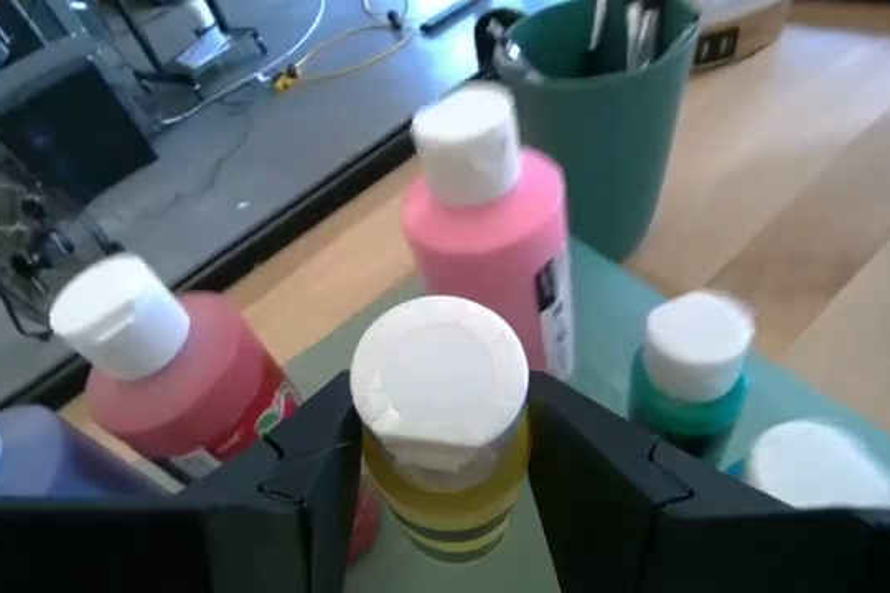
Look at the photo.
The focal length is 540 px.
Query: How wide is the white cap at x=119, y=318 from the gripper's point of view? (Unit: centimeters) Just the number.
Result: 3.3
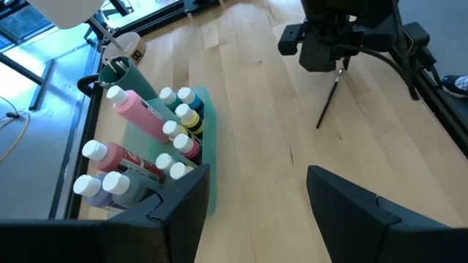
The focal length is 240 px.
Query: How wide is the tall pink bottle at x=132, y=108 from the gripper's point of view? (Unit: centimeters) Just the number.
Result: 4.5
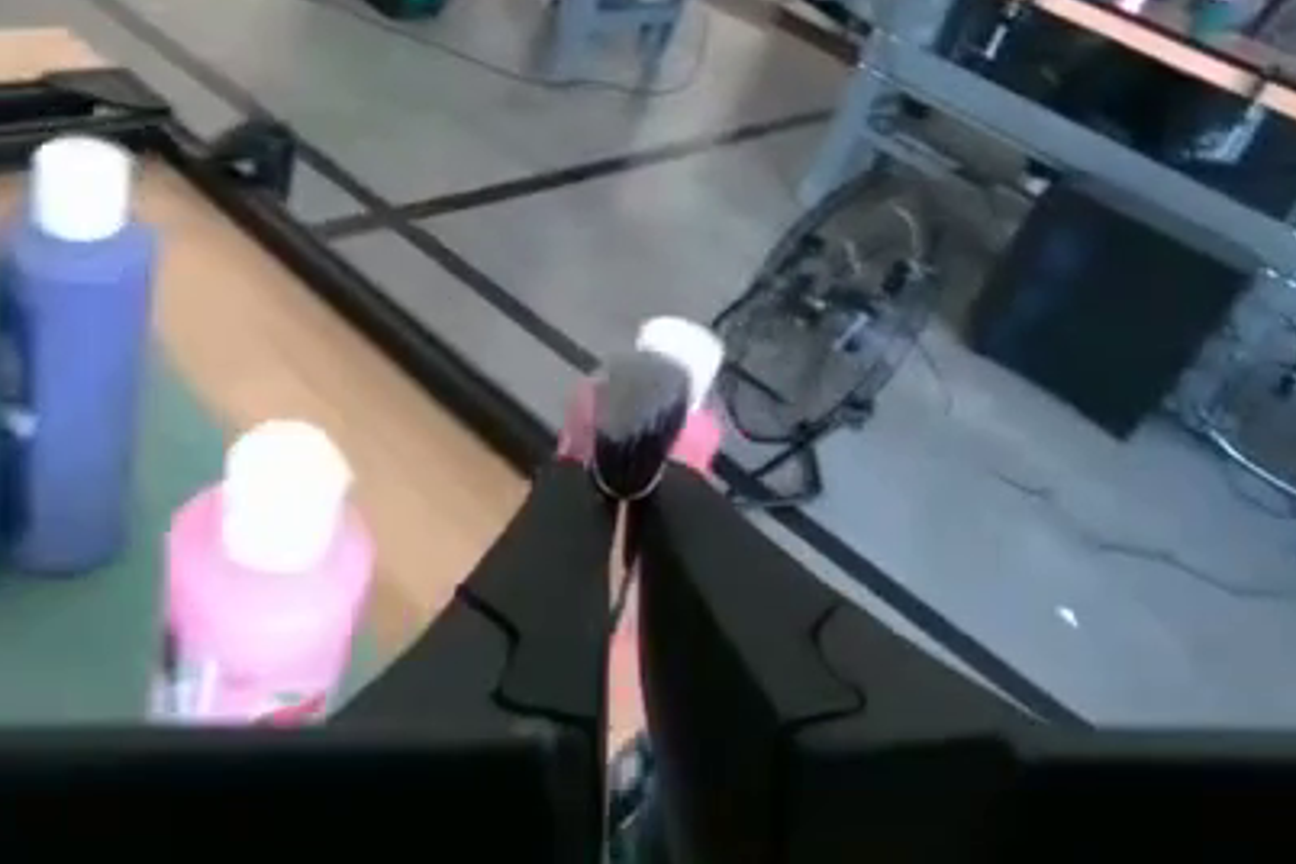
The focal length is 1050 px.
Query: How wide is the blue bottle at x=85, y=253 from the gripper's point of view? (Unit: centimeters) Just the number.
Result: 4.2
